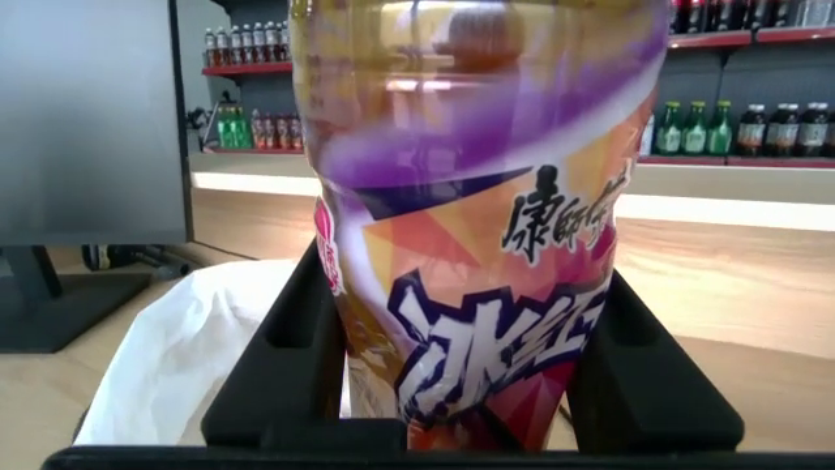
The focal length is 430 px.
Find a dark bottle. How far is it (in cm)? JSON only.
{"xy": [813, 119], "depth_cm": 134.5}
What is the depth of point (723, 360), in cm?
39.2
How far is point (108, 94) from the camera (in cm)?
51.1
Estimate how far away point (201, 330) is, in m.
0.336
